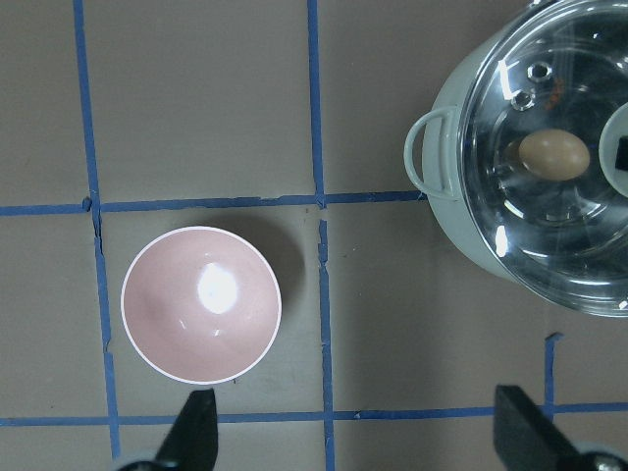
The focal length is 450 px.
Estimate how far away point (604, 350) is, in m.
0.48
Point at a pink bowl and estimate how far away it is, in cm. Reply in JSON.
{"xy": [201, 301], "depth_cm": 47.9}
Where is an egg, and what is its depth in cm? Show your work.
Pixel: (552, 154)
Edge pixels: (554, 129), (554, 181)
Size in pixels = 181 - 129 = 52 px
Physical size ≈ 4.4 cm
Distance from the camera = focal length * physical size / size in pixels = 450 * 4.4 / 52 = 38.1 cm
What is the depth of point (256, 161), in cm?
47.1
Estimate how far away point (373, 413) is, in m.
0.49
